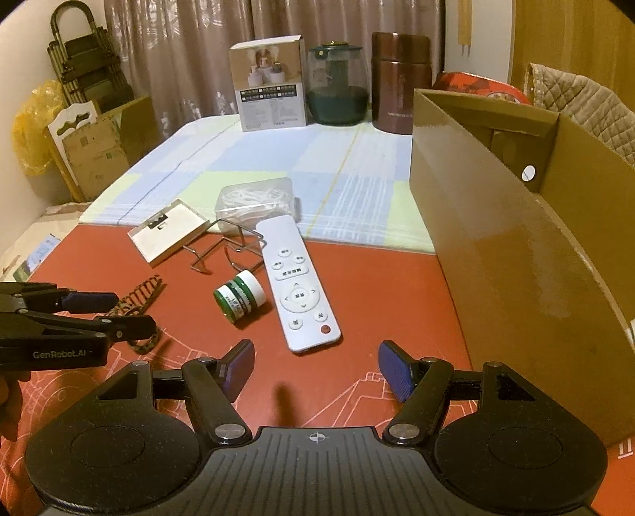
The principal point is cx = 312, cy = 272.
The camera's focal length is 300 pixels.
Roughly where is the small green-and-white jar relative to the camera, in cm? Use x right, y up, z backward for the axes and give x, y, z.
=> (-5.7, -1.7, -21.8)
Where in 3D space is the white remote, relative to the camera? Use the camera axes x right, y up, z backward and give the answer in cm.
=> (-1.4, -1.2, -23.5)
